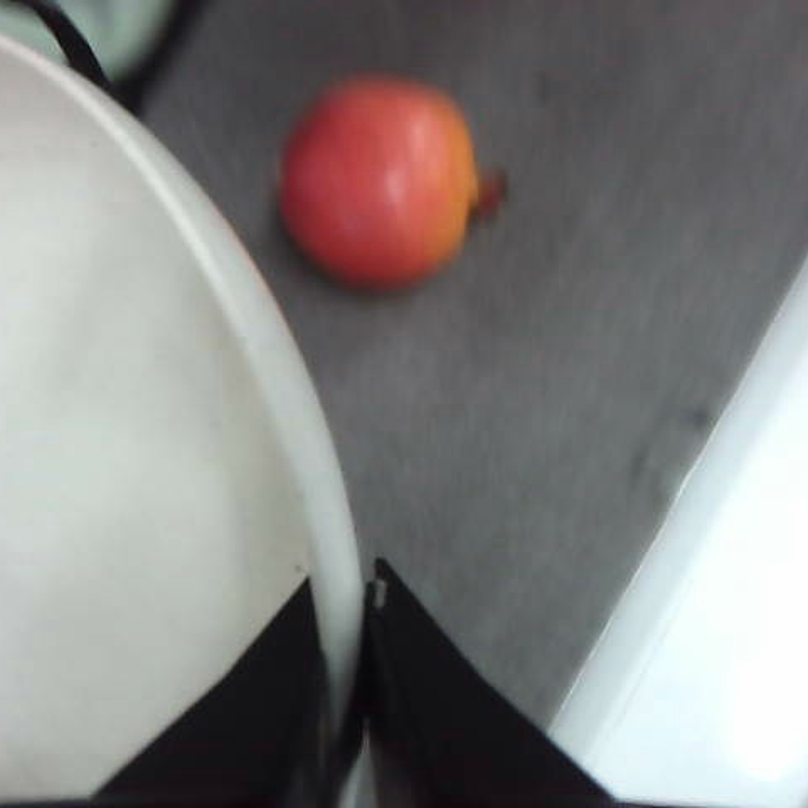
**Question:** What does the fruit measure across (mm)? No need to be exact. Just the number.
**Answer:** 79

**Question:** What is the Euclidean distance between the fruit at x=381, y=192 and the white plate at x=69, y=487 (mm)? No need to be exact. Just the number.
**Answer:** 164

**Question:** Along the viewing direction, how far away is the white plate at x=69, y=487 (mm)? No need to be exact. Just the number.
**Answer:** 169

